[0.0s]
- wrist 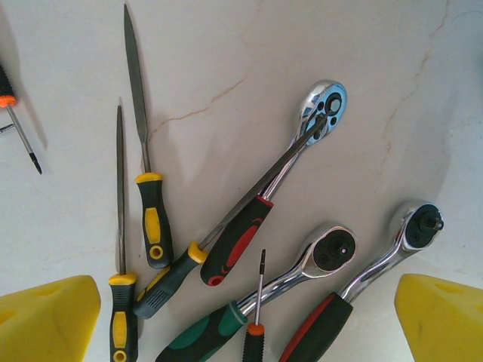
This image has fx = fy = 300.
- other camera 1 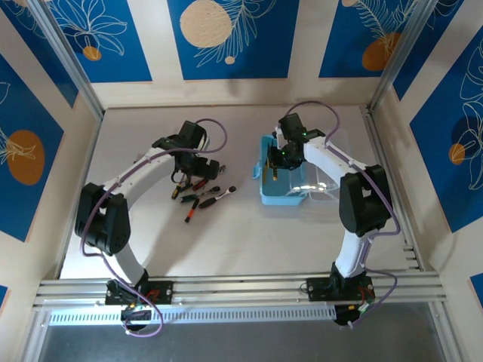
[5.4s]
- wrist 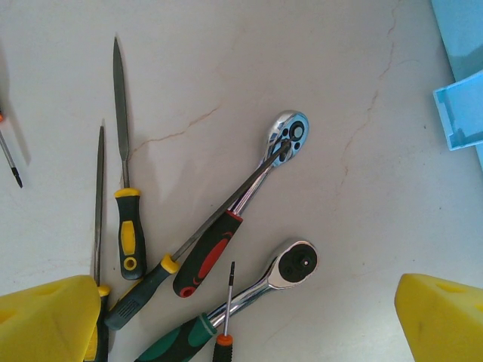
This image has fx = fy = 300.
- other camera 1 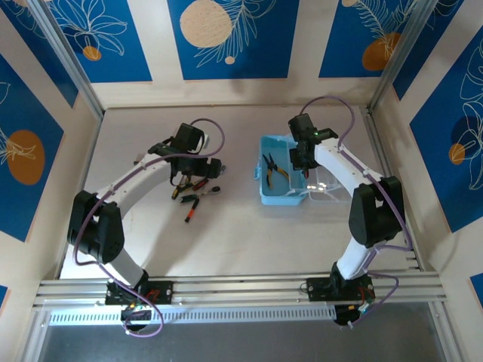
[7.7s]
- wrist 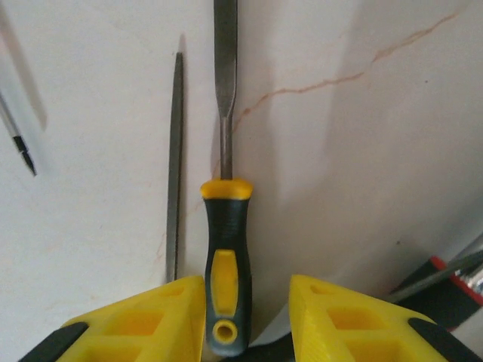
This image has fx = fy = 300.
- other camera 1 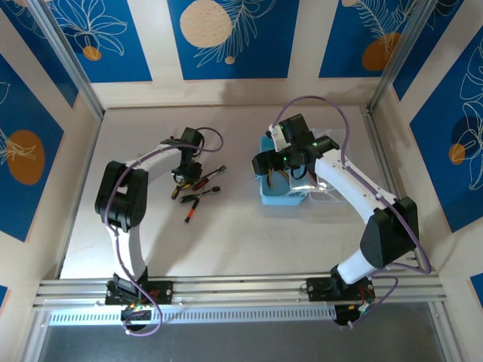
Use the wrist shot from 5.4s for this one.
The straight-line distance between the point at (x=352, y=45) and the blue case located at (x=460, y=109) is nine centimetres.
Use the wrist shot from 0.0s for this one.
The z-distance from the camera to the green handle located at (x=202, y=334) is eighteen centimetres.
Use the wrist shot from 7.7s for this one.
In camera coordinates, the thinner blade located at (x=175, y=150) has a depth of ten centimetres.
